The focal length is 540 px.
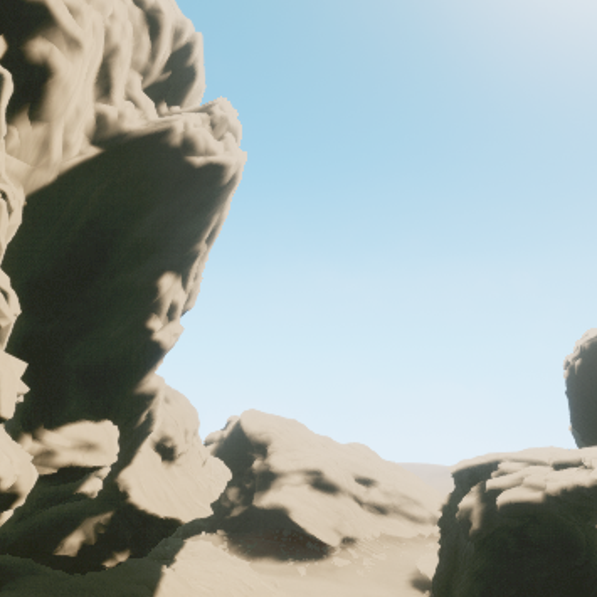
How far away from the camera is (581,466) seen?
36.1 metres

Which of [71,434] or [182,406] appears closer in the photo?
[71,434]

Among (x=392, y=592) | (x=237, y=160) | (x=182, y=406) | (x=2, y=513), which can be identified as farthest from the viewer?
(x=392, y=592)

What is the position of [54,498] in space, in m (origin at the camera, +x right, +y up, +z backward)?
(-14.99, -11.94, -32.53)

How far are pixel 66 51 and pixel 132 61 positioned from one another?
824cm

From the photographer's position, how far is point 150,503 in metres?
37.6

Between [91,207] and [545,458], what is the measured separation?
34707 millimetres

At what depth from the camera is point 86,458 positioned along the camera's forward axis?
98.3 ft

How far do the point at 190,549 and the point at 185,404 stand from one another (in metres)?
22.1

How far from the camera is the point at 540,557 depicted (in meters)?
36.3

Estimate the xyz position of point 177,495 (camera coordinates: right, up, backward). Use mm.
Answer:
(-9281, -14263, -40712)

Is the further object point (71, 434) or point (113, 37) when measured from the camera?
point (71, 434)

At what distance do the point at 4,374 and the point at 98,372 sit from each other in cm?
2083

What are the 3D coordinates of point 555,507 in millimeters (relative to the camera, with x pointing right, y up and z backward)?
(15167, -12289, -36246)

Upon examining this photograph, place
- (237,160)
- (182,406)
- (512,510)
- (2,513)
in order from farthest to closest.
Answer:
(182,406), (512,510), (237,160), (2,513)

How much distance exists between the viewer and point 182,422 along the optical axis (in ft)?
154

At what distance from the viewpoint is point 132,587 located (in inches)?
1517

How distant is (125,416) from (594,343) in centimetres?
4366

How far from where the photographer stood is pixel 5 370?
1407 centimetres

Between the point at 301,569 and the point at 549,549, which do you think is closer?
the point at 549,549

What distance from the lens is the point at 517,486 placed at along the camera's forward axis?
3879 centimetres

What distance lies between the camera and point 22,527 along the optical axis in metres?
34.1

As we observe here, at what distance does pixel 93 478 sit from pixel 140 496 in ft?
14.1
